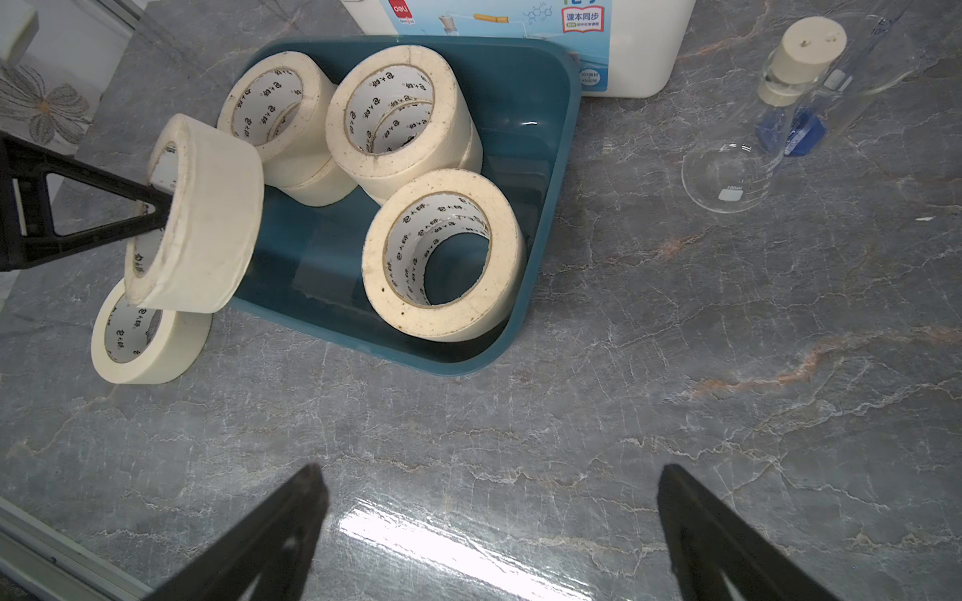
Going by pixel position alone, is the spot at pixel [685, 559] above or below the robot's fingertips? below
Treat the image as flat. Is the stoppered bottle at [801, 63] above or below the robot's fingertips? above
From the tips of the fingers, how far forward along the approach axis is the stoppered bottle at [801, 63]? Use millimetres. 129
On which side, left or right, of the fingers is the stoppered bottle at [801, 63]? right
